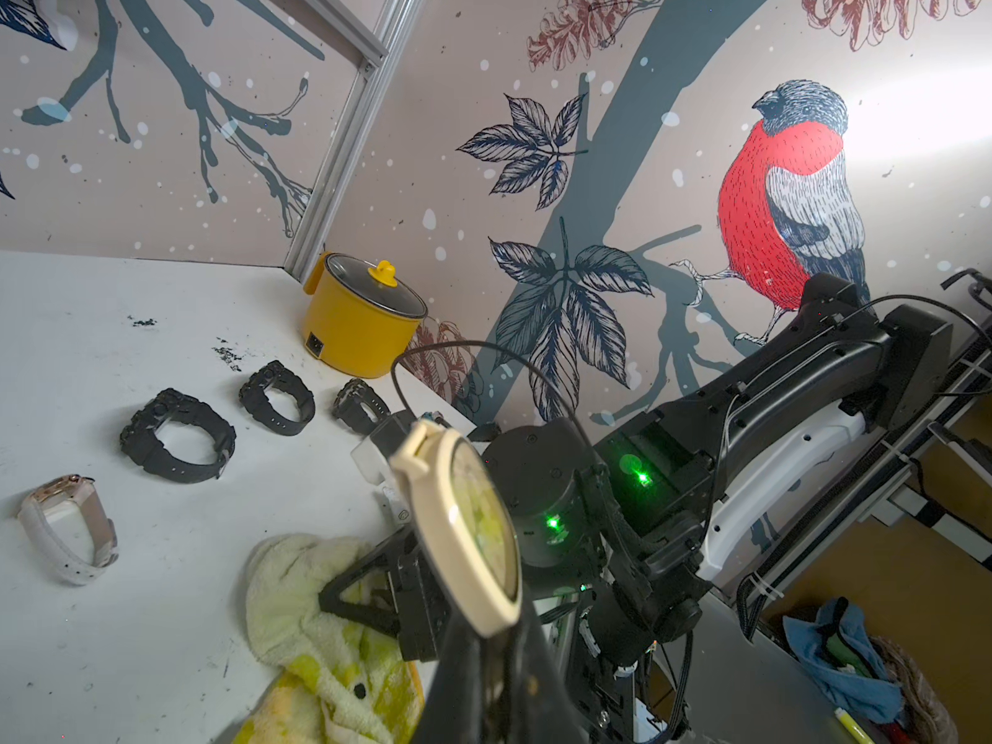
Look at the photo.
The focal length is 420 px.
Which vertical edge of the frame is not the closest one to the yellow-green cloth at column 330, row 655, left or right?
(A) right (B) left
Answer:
(A)
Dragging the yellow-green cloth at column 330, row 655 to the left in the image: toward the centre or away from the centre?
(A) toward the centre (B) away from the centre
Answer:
(B)
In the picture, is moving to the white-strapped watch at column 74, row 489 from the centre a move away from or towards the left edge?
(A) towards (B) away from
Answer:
(A)
